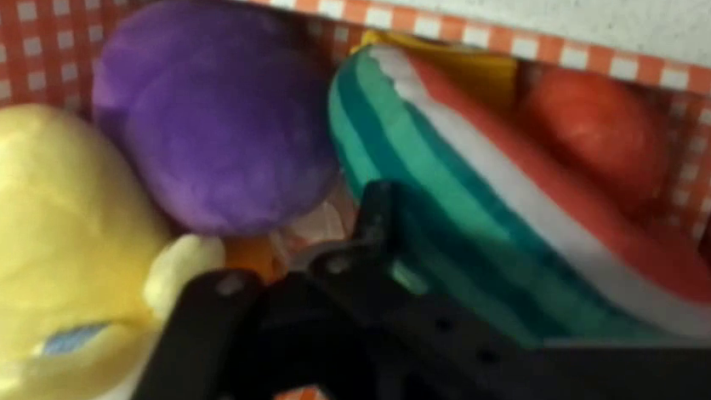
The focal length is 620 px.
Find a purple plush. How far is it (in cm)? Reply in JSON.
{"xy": [209, 82], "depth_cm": 17.3}
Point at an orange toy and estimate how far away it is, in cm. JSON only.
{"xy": [591, 120], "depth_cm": 18.1}
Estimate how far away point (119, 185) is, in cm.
16.3
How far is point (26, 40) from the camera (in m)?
0.179
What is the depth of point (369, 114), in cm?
16.5
